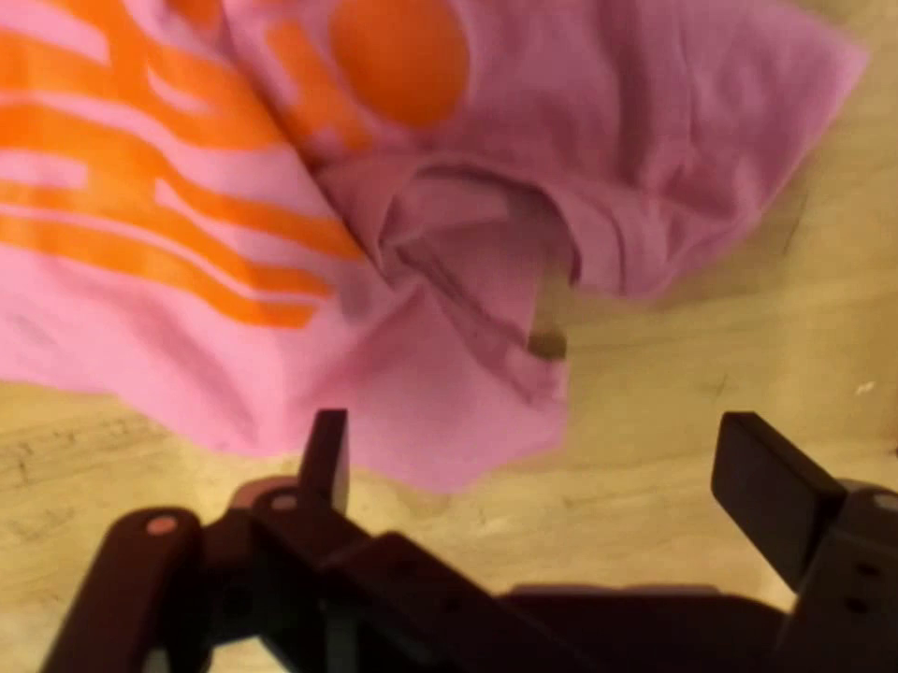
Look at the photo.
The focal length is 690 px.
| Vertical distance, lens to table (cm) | 20 |
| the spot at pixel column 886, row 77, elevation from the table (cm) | 0 |
